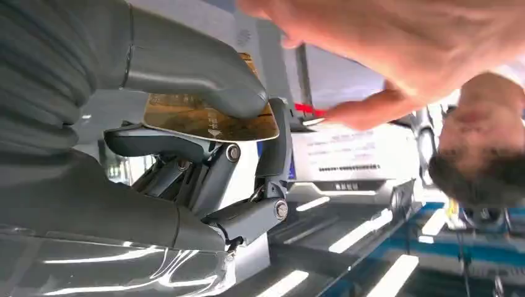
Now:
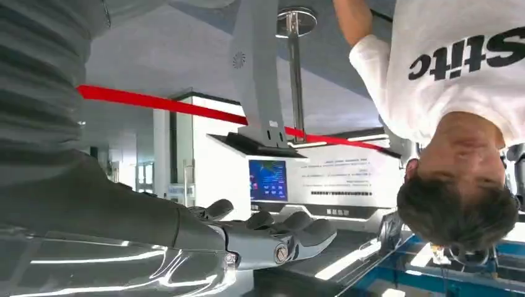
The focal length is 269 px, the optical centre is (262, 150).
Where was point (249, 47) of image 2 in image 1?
[253, 24]
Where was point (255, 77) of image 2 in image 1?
[261, 53]
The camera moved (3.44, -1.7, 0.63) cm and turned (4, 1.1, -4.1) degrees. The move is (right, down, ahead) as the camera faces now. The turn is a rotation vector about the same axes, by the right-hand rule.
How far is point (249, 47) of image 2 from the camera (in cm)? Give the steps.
Same point in image 1: (253, 24)
Lens distortion: small
Without the rotation = (253, 24) rotated by (-4, -1.1, 4.1) degrees = (256, 46)
Disparity in x = 256 − 249 = 7 px, too small to triangulate
Estimated depth ≈ 138.3 cm
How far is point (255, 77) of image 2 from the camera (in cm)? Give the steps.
Same point in image 1: (261, 53)
Lens distortion: small
Without the rotation = (261, 53) rotated by (-4, -1.1, 4.1) degrees = (262, 74)
Disparity in x = 262 − 255 = 7 px, too small to triangulate
Estimated depth ≈ 136.1 cm
